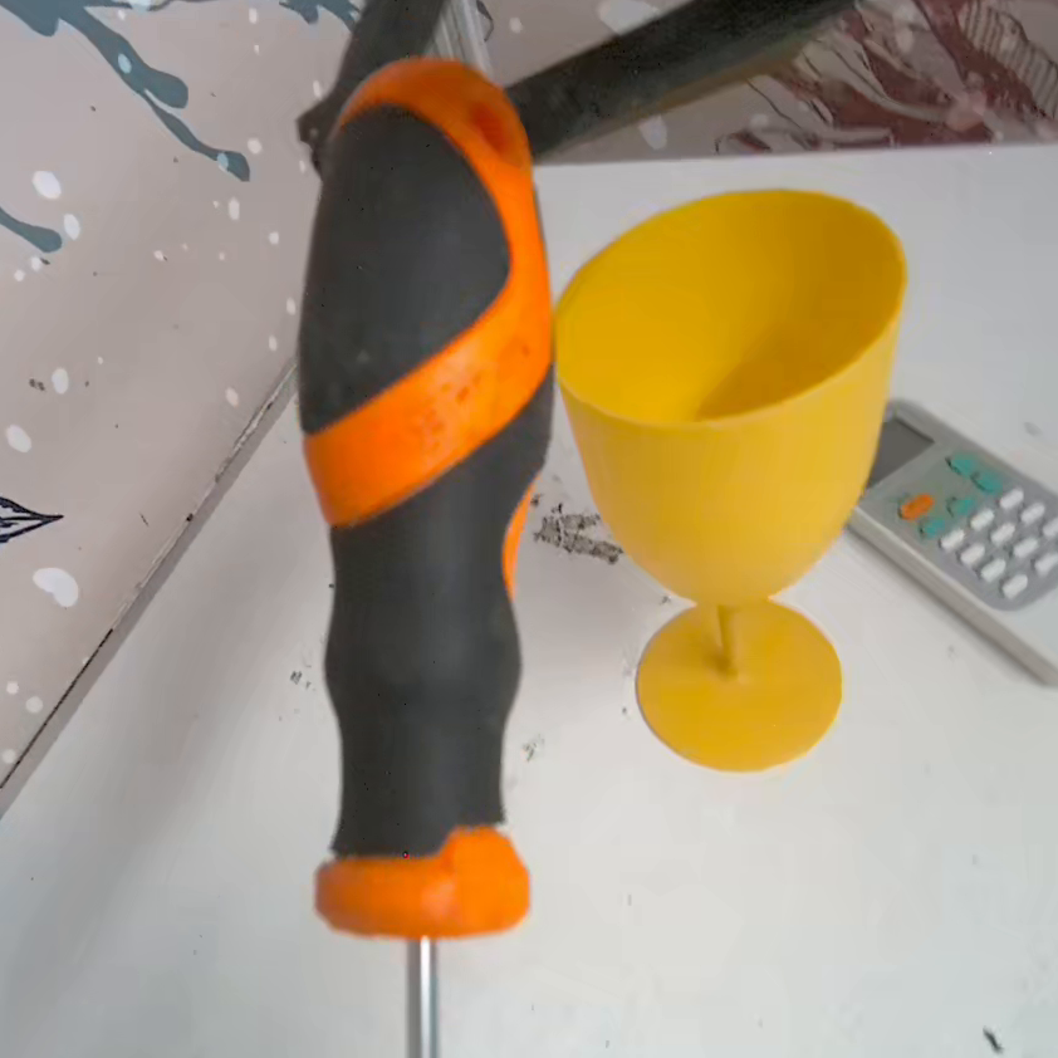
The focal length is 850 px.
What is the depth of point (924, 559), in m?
0.320
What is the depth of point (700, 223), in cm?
22.9
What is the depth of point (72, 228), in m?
0.446
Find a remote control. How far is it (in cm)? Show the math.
Position in the image: (1010, 550)
Edges: (962, 616), (1048, 487)
Span in pixels = √((1048 - 962)² + (616 - 487)²) = 155 px
Physical span ≈ 6.0 cm
Depth = focal length × physical span / span in pixels = 850 × 6.0 / 155 = 32.9 cm
